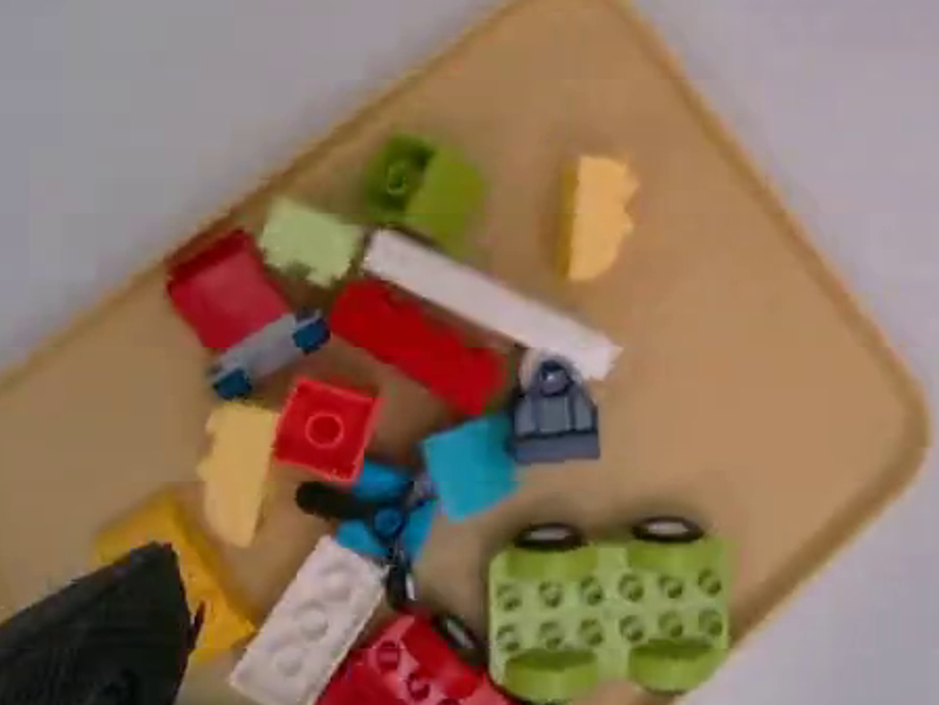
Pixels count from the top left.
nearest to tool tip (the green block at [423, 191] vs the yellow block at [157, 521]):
the green block
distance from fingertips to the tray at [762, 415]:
27.0cm
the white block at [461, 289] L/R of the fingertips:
left
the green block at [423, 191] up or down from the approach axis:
down
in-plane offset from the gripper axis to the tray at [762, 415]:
right: 7.7cm, down: 13.2cm
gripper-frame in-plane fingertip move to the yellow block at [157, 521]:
left: 15.8cm, down: 13.7cm
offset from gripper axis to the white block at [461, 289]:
left: 4.4cm, down: 5.8cm
